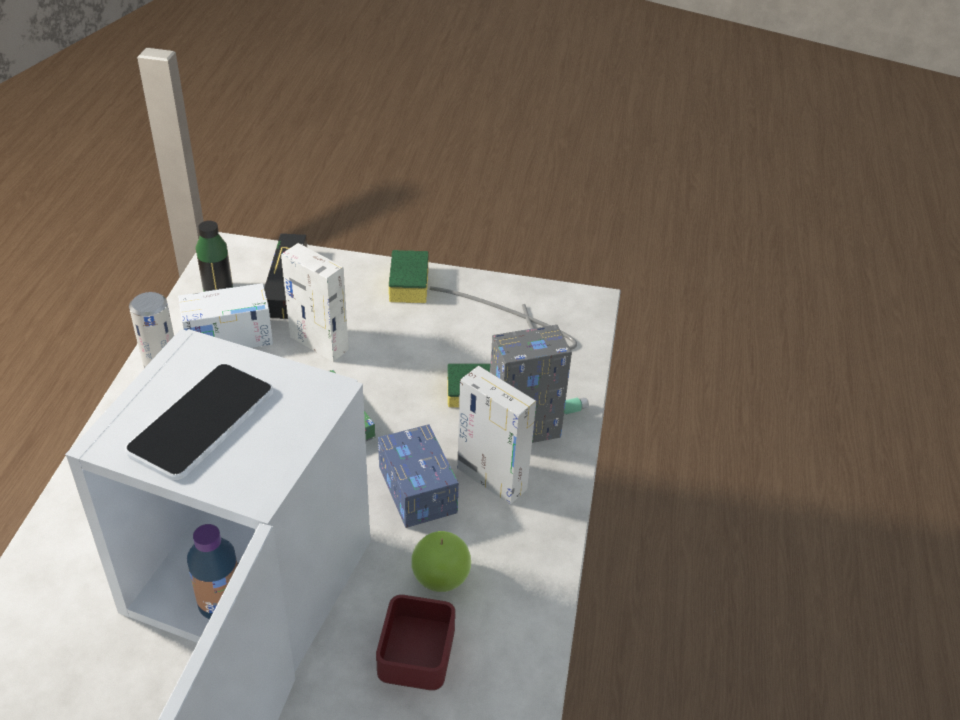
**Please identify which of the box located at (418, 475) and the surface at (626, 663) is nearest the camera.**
The box located at (418, 475)

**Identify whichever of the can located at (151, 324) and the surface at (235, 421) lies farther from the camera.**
The can located at (151, 324)

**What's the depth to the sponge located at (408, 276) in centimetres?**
175 centimetres

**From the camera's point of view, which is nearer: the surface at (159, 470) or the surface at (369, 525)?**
The surface at (159, 470)

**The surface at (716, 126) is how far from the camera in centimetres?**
363 centimetres

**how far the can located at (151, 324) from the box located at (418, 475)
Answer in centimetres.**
45 centimetres

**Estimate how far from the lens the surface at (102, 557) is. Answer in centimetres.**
122 centimetres

